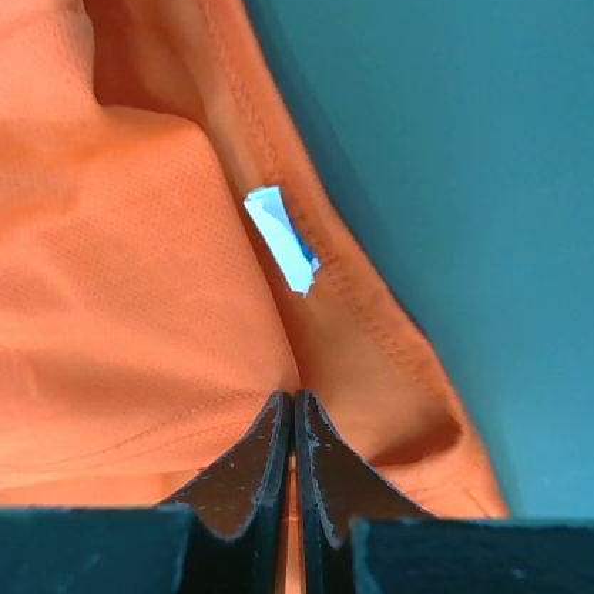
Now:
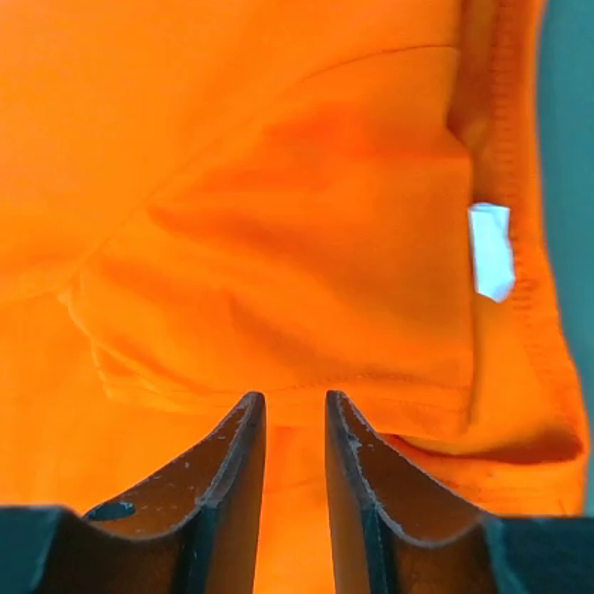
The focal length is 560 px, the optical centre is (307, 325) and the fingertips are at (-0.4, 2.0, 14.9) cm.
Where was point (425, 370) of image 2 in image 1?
[259, 383]
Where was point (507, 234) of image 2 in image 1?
[291, 215]
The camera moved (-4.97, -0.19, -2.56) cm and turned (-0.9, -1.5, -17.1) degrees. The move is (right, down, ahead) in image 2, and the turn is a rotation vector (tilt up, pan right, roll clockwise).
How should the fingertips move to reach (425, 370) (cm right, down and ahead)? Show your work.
In image 1: (259, 383)
Lens distortion: small
Corrected for the turn = (259, 383) rotated by (0.9, 1.5, 17.1) degrees = (260, 360)
Shift in x = 260 - 425 = -165 px
Pixels from centre = 260 - 307 = -47 px
Depth = (focal length × move right - pixels from centre × move ahead) / shift = (560 × (-4.97) - (-47) × (-2.56)) / (-165) = (-2783.2 - 120.32) / (-165) = -2903.52 / (-165) = 17.6 cm
Right of the camera = (x - centre x) × depth / focal length = (425 - 307) × 17.6 / 560 = 3.7 cm
Down from the camera = (y - centre y) × depth / focal length = (370 - 325) × 17.6 / 560 = 1.4 cm
From the fingertips = (right, down, depth) - fingertips = (3.7, 1.4, 17.6) - (-0.4, 2.0, 14.9) = (4.1, -0.6, 2.7) cm
Would closing now pinch that exact spot? no
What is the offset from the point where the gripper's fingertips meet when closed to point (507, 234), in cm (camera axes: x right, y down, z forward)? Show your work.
In image 1: (291, 215)
Lens distortion: small
Corrected for the turn = (291, 215) rotated by (0.9, 1.5, 17.1) degrees = (340, 208)
Shift in x = 340 - 507 = -167 px
Pixels from centre = 340 - 307 = 33 px
Depth = (focal length × move right - pixels from centre × move ahead) / shift = (560 × (-4.97) - 33 × (-2.56)) / (-167) = (-2783.2 - (-84.48)) / (-167) = -2698.72 / (-167) = 16.2 cm
Right of the camera = (x - centre x) × depth / focal length = (507 - 307) × 16.2 / 560 = 5.8 cm
Down from the camera = (y - centre y) × depth / focal length = (234 - 325) × 16.2 / 560 = -2.6 cm
From the fingertips = (right, down, depth) - fingertips = (5.8, -2.6, 16.2) - (-0.4, 2.0, 14.9) = (6.2, -4.6, 1.3) cm
Would closing now pinch that exact spot? no
